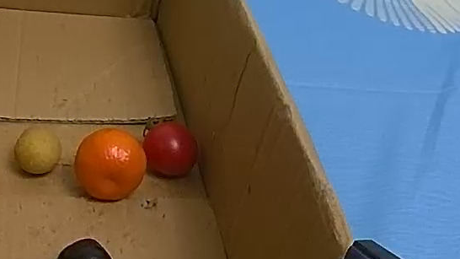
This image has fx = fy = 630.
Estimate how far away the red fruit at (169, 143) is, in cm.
35.4
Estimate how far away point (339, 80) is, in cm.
51.8
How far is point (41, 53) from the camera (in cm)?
44.3
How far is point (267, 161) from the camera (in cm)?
27.2
